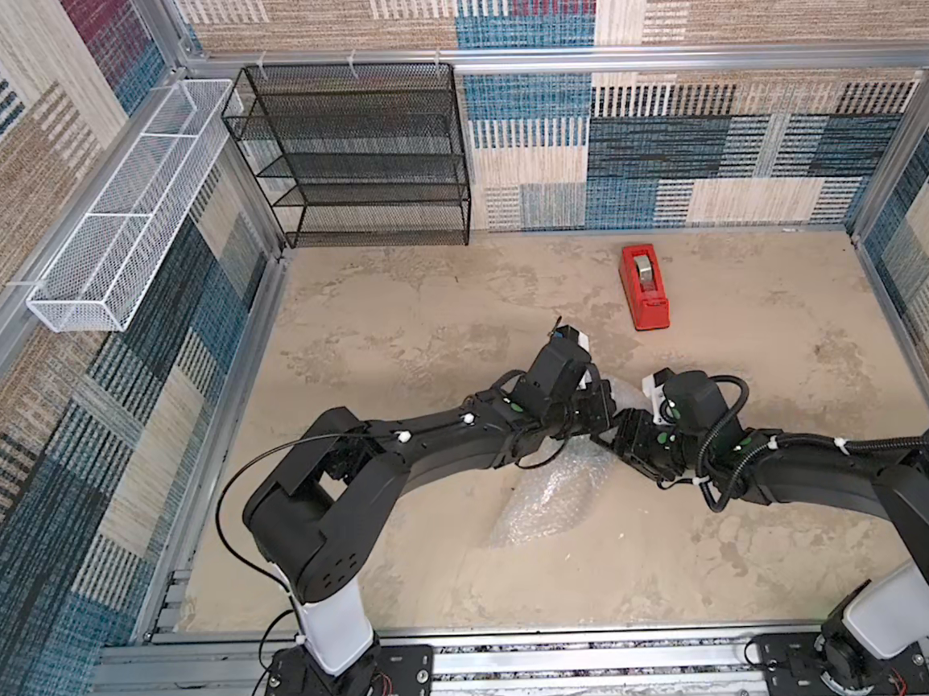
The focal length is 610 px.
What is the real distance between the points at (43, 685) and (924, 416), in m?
1.23
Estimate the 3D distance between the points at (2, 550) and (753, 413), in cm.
97.0
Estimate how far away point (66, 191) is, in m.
0.73
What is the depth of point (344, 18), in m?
0.91
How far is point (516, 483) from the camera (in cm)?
87.6
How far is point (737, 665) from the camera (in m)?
0.77
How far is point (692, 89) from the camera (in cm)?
103.2
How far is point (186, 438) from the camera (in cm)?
96.2
